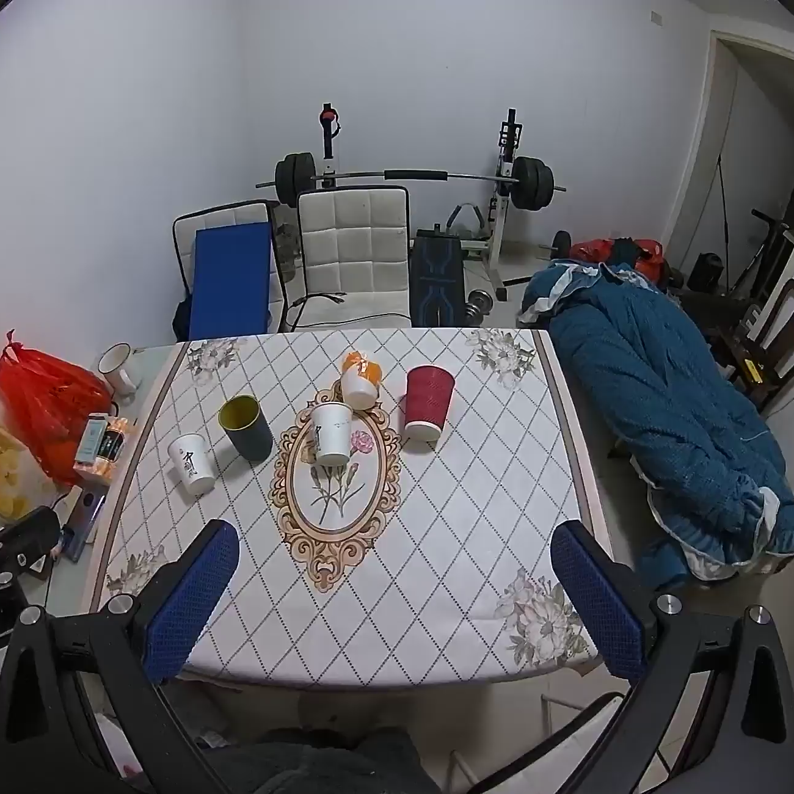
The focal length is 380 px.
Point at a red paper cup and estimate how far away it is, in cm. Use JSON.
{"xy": [428, 402], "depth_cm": 62.8}
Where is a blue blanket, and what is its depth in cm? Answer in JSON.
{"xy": [672, 416], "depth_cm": 105.8}
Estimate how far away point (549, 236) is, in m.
2.336
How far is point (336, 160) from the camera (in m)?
1.803
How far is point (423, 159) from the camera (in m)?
1.906
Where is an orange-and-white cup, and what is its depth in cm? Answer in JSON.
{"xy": [362, 379], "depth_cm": 65.8}
